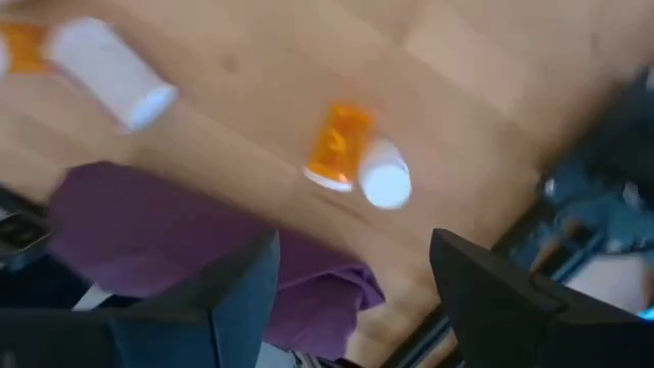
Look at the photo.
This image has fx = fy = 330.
Looking down the gripper's axis, the fingertips are behind the white cap at pixel (386,186) by 12.2 cm.
Seen from the wrist camera, the white cap at pixel (386,186) is offset from the fingertips by 3.1 cm right.
